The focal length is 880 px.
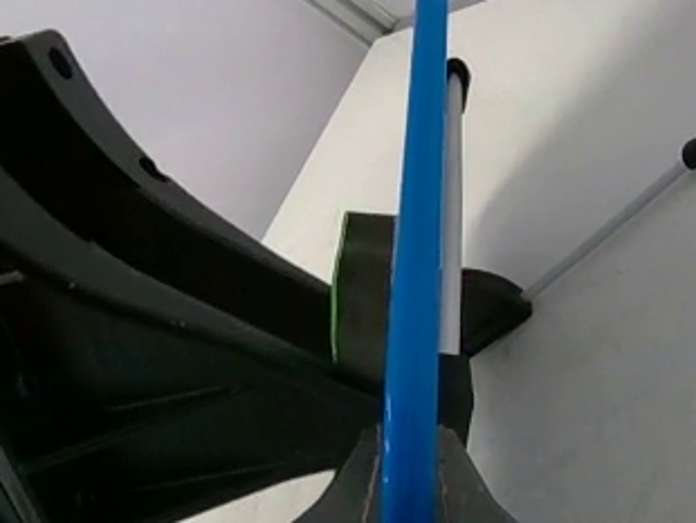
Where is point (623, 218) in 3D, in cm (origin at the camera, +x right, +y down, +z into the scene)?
(10.7, -1.7, 33.7)

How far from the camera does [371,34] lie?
2.790 feet

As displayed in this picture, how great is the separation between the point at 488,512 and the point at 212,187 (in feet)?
2.499

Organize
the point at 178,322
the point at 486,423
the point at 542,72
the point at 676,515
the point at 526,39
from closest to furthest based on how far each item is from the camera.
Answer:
1. the point at 178,322
2. the point at 676,515
3. the point at 486,423
4. the point at 542,72
5. the point at 526,39

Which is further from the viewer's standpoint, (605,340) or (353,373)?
(605,340)

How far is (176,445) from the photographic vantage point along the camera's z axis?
0.194m

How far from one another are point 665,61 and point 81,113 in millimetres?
255

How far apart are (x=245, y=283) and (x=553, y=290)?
0.174 metres

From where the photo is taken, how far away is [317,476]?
471 millimetres

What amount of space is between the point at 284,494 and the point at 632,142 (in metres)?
0.273

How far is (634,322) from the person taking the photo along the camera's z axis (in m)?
0.302

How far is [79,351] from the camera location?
7.30 inches

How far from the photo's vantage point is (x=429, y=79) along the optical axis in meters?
0.140

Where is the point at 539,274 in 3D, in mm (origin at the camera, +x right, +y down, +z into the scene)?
(83, 6, 373)

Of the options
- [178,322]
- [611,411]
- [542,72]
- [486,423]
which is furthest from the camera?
[542,72]

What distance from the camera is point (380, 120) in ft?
2.282

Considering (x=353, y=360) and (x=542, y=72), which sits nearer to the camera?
(x=353, y=360)

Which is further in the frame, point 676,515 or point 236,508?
point 236,508

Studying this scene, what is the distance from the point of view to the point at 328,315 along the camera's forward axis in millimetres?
224

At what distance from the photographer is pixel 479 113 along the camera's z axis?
0.526 metres

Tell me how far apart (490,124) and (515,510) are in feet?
0.850

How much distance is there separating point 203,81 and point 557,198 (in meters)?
0.516

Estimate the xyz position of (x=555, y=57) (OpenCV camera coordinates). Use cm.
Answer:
(11.1, -10.8, 47.3)
